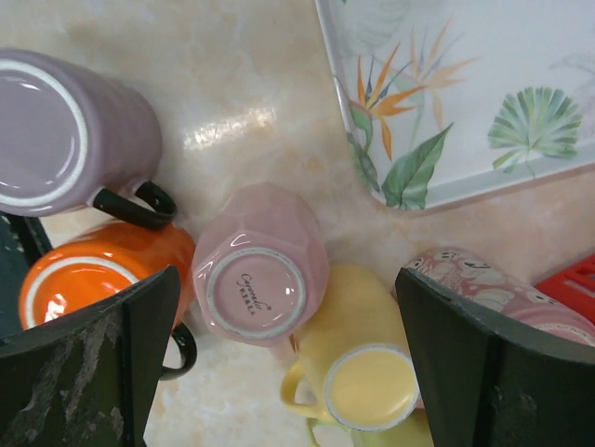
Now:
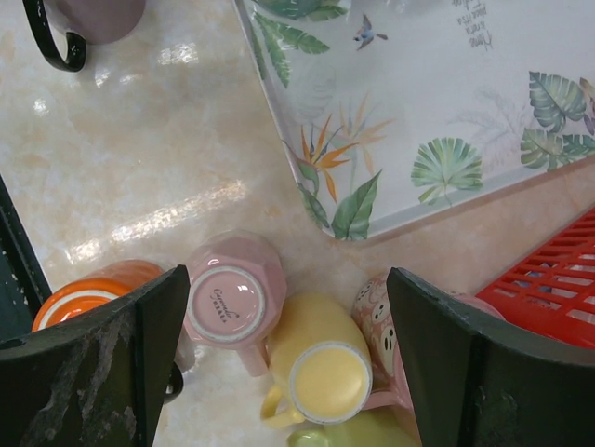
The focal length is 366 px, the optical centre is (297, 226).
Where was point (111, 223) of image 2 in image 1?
hidden
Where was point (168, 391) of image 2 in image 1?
[178, 366]
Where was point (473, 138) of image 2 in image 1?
[578, 90]
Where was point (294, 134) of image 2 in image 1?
[348, 67]
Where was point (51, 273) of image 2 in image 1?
[49, 220]
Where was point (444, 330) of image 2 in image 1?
on the gripper
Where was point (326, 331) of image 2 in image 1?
[373, 326]
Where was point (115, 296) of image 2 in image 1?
[118, 266]
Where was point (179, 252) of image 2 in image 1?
[195, 207]
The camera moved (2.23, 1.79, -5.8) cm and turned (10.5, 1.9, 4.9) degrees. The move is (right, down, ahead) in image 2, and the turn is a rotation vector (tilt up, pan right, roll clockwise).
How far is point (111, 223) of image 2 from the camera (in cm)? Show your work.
Same point in image 1: hidden, so can't triangulate
Depth by eye ~ 32.1 cm
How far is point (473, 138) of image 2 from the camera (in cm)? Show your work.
Same point in image 1: (578, 90)
Lens distortion: small
With the camera's turn undone = (578, 90) rotated by (-10.5, -1.9, -4.9) degrees = (536, 144)
Parallax in x = 536 - 473 = 63 px
Pixels from centre = 536 - 297 = 239 px
Depth = (focal length * move right - pixels from centre * move ahead) / parallax = (366 * 2.23 - 239 * (-5.8)) / 63 = (816.18 - (-1386.2)) / 63 = 2202.38 / 63 = 35.0 cm
